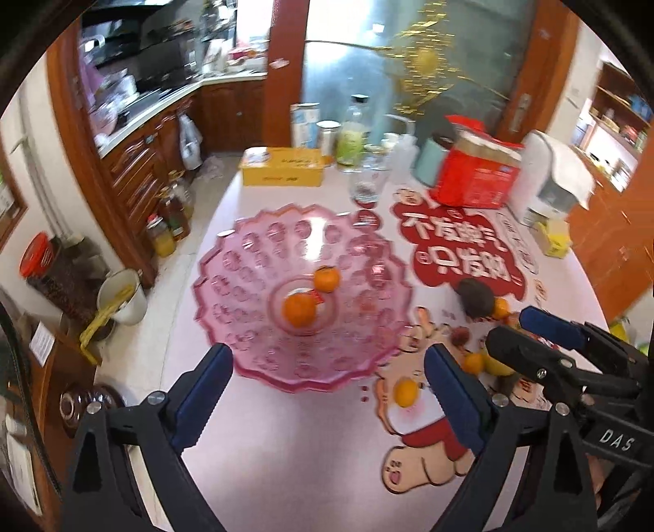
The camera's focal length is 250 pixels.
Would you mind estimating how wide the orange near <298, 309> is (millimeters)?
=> 44 millimeters
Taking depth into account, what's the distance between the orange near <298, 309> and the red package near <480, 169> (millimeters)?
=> 530 millimeters
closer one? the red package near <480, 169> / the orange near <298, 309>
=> The orange
